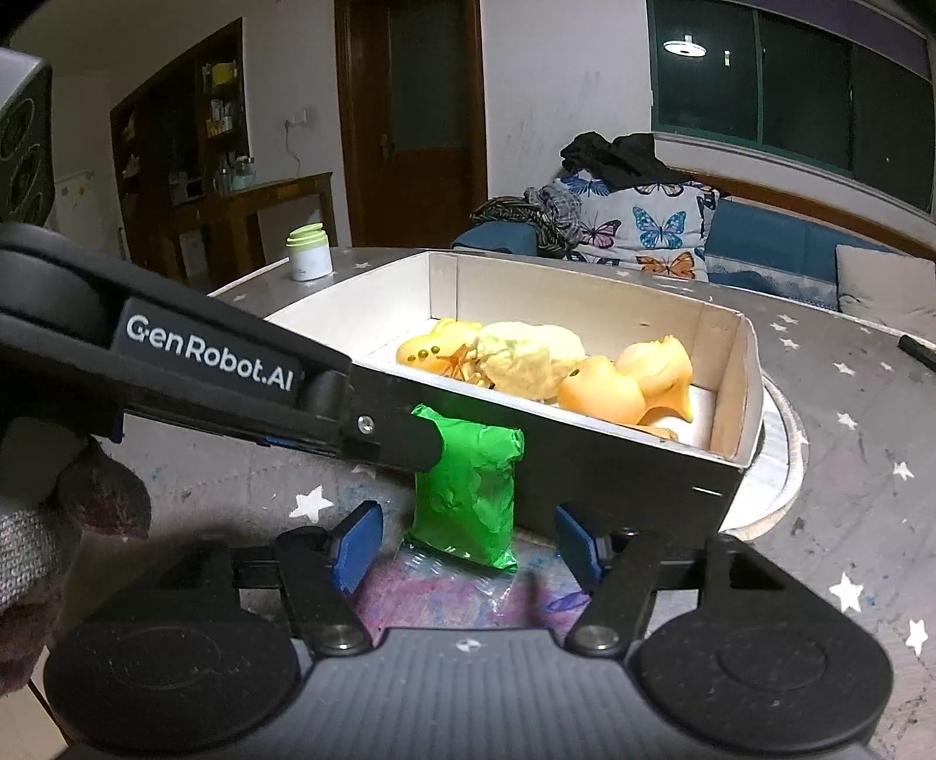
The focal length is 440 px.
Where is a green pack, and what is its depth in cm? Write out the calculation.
Position in the image: (466, 494)
Edge pixels: (416, 485), (514, 490)
Apparent size = sqrt((514 - 416)^2 + (490 - 485)^2) = 98 px
Physical size: about 3.9 cm
Depth = focal length * physical size / apparent size = 440 * 3.9 / 98 = 17.5 cm
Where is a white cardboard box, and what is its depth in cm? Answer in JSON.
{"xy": [632, 476], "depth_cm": 15.3}
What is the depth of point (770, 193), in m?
1.562
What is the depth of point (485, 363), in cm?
24.6
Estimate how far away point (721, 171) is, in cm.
179.4
